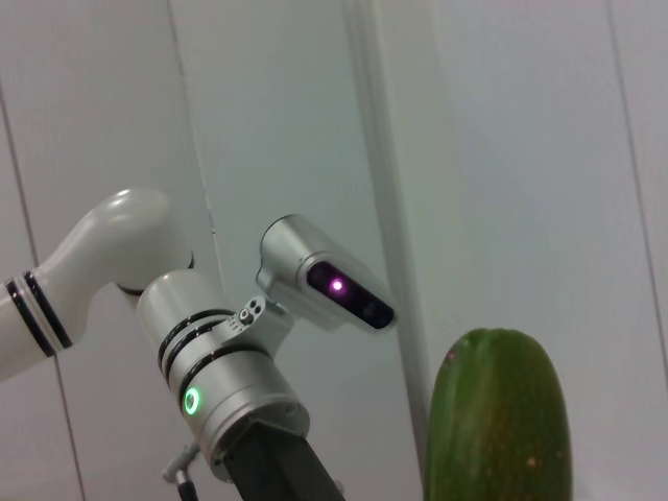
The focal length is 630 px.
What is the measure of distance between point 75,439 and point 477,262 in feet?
3.319

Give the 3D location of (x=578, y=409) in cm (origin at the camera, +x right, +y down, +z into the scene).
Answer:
(26.3, 17.4, 70.5)

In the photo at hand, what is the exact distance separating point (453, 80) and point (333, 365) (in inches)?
26.79

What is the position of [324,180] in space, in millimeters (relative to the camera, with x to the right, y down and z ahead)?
(-35, -148, 1293)

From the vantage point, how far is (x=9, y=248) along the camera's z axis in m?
1.339

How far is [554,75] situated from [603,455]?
39.2 centimetres

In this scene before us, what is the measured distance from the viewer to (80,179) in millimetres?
1332

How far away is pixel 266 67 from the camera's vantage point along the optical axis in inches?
50.09

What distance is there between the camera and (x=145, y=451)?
144.3 cm

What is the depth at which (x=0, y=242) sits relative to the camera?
1336 mm

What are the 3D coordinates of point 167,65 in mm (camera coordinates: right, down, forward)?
(-354, -382, 1299)

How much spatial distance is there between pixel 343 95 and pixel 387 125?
0.138 meters

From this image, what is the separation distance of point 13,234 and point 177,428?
54.9 cm

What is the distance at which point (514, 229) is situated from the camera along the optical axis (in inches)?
30.43

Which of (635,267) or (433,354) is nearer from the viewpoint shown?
(635,267)

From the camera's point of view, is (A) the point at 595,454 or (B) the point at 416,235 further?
(B) the point at 416,235

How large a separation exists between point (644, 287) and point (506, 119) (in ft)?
0.895

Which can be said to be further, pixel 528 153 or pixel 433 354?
pixel 433 354

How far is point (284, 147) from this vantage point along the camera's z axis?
1.291m

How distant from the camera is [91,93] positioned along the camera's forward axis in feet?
4.297

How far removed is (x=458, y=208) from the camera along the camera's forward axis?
0.934 metres

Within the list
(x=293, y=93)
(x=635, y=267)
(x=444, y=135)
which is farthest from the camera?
(x=293, y=93)

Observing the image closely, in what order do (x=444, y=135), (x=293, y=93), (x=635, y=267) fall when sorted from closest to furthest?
(x=635, y=267), (x=444, y=135), (x=293, y=93)
